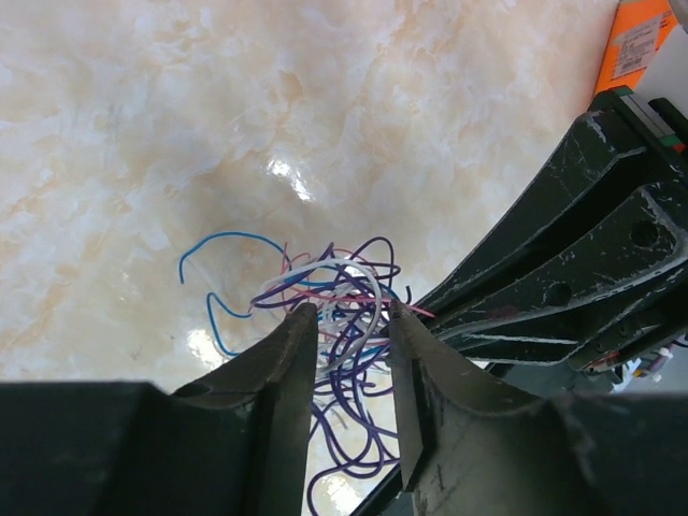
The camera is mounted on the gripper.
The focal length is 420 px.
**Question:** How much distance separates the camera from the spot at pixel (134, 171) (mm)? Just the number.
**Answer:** 248

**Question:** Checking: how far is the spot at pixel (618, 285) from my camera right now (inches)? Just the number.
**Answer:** 4.9

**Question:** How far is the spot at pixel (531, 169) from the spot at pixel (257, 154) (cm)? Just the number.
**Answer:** 24.9

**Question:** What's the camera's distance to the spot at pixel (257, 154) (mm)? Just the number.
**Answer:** 278

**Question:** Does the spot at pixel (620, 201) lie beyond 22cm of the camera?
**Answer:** No.

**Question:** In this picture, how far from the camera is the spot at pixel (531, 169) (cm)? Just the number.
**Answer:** 38.0

